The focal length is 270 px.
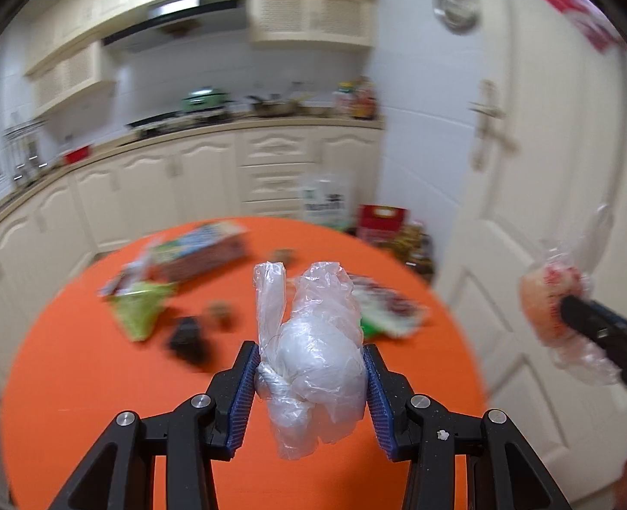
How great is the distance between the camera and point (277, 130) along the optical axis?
1318 mm

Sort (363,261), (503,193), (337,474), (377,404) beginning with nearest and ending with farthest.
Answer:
(377,404) → (337,474) → (363,261) → (503,193)

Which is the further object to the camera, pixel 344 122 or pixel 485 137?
pixel 344 122

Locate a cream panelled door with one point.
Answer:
(544, 153)

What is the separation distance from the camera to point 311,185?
143.5cm

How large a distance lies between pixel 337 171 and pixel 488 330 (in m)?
1.17

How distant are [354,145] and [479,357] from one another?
1.22 metres

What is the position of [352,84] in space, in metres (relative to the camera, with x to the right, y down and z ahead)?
(0.230, -1.002, 1.344)

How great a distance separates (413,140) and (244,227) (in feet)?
3.29

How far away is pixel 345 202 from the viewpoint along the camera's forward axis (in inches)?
58.30

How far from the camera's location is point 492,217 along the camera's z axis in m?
0.53

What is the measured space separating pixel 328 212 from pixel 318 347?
1.43 metres

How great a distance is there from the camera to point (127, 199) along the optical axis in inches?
53.29

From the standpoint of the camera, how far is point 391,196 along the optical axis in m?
1.39

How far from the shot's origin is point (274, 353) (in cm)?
9.7

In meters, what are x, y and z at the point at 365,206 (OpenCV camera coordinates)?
(0.241, -0.226, 1.235)

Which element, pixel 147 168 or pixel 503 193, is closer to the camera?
pixel 503 193

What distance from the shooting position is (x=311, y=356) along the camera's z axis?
0.09 m

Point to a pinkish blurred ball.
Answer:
(553,308)
